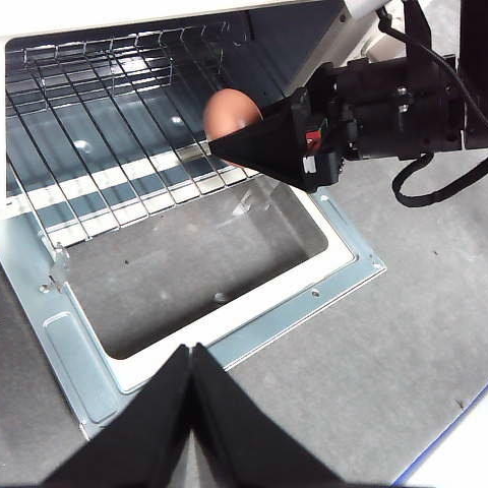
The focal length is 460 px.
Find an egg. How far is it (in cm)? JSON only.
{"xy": [228, 110], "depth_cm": 35.2}
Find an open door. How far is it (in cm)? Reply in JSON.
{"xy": [92, 385], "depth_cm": 30.8}
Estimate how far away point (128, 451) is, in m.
0.074
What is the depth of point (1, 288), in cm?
33.8
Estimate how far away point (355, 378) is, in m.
0.400
